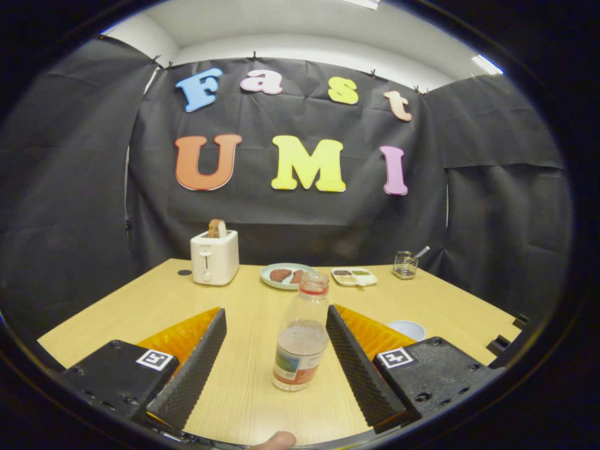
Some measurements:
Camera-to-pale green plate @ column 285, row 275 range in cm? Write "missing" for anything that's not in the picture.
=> 66.0
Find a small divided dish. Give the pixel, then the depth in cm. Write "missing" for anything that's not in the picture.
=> column 354, row 276, 69.2 cm
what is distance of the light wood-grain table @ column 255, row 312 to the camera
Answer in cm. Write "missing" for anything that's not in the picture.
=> 42.2
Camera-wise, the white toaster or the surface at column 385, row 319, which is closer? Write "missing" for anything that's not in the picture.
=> surface at column 385, row 319
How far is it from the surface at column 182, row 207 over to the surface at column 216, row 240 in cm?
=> 35.7
